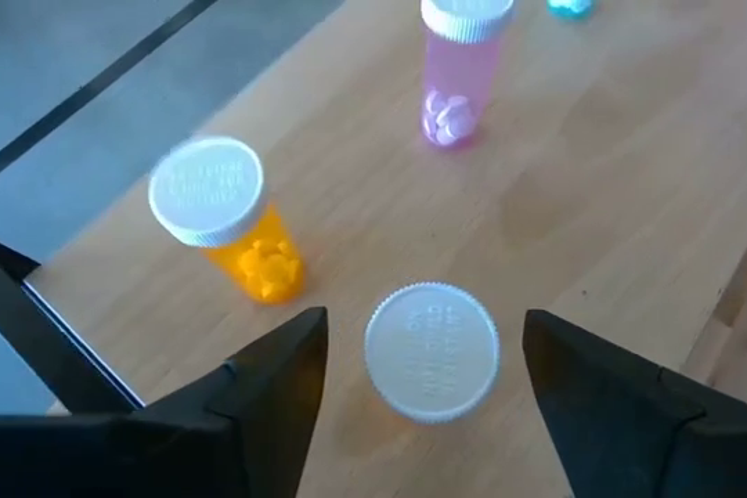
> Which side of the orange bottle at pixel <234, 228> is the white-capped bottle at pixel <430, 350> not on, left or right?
left
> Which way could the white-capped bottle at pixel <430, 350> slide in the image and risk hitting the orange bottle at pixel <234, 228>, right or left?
left
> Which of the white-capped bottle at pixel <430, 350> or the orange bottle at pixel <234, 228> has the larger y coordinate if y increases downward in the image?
the white-capped bottle
